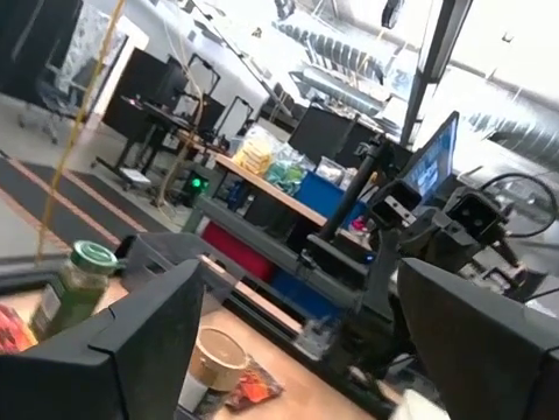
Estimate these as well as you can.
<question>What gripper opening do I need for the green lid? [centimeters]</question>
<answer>4.6 cm.</answer>
